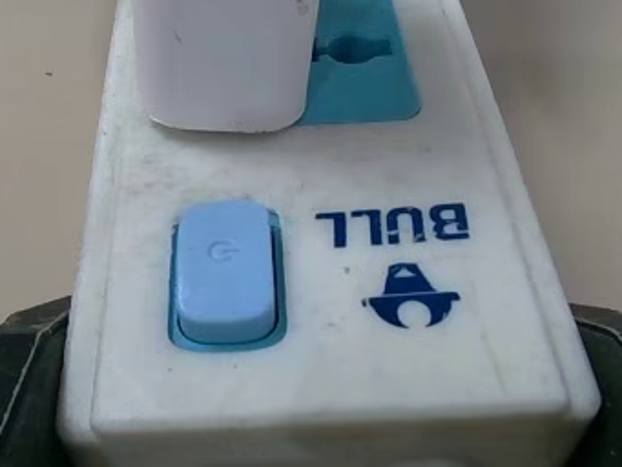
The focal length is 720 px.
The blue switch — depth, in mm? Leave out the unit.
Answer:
79
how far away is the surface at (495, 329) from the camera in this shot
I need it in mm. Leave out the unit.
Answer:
77
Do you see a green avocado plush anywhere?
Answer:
no
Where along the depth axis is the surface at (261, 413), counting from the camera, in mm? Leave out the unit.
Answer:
71
